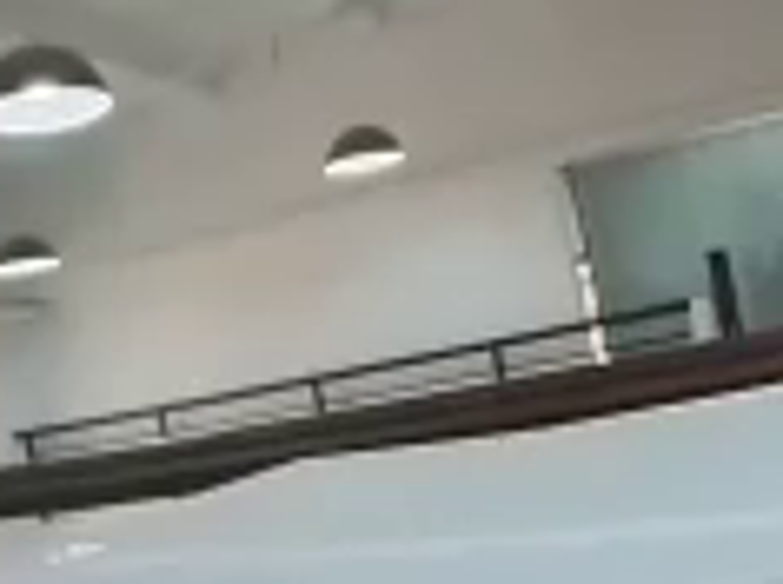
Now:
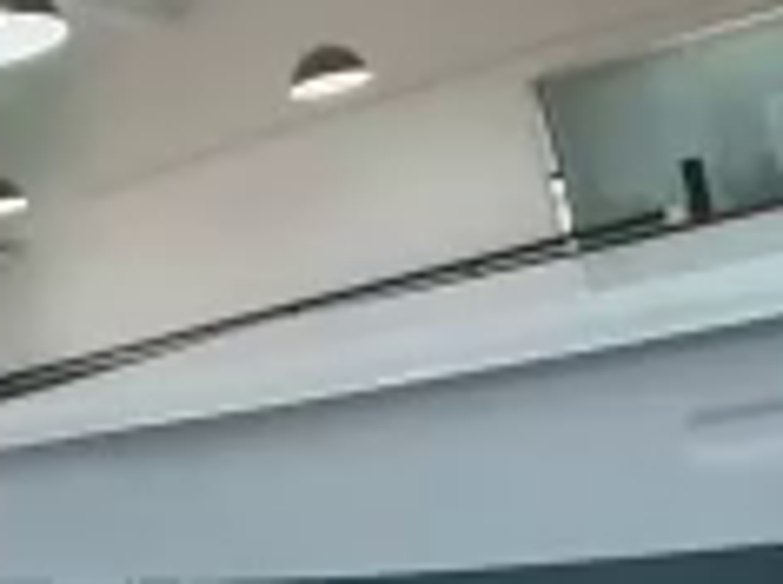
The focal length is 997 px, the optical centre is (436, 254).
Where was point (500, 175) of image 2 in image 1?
[528, 258]
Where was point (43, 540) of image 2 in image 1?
out of view
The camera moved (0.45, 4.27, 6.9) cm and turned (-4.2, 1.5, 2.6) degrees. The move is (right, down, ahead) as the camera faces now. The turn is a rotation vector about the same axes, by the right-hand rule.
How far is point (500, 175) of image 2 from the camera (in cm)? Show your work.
Same point in image 1: (528, 258)
Lens distortion: small
Without the rotation = (528, 258) rotated by (4.2, -1.5, -2.6) degrees = (500, 181)
Parallax in y = 181 - 175 = 6 px, too small to triangulate
Estimated depth ≈ 524.9 cm
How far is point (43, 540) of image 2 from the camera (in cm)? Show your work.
Same point in image 1: out of view, so can't triangulate
Estimated depth ≈ 20.6 cm
